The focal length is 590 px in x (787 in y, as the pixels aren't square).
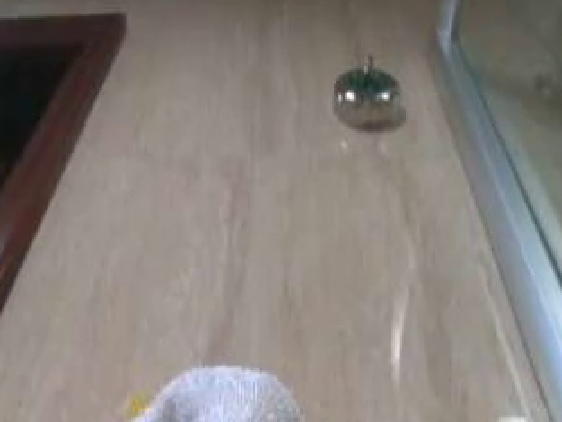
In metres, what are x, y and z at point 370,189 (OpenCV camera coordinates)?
(0.104, -0.018, 0.734)

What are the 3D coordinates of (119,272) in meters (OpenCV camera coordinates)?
(-0.177, 0.049, 0.622)

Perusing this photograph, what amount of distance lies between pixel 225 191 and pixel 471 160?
0.30m

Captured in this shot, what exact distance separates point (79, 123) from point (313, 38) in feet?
1.37

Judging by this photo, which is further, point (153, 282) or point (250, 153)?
point (250, 153)

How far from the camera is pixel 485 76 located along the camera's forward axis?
0.84 m

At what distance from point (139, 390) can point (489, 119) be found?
516 mm

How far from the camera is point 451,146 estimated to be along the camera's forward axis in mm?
806

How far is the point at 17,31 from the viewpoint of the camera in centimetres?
104.5

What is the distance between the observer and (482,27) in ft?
2.91

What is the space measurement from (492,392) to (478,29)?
1.592 feet

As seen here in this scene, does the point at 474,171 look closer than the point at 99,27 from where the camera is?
Yes

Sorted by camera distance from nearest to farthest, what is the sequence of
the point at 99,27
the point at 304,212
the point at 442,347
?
the point at 442,347 < the point at 304,212 < the point at 99,27

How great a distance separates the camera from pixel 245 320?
1.883 feet

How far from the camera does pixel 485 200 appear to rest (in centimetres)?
70.4

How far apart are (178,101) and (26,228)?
1.024 ft

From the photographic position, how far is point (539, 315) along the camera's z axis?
0.55m

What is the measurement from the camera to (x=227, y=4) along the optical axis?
3.805 feet

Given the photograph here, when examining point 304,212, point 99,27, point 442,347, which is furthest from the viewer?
point 99,27

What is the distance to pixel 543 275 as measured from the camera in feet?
1.88

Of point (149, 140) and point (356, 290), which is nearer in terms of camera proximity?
point (356, 290)

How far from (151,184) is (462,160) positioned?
391 millimetres

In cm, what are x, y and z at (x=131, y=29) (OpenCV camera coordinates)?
(-27.9, -25.2, 109.3)
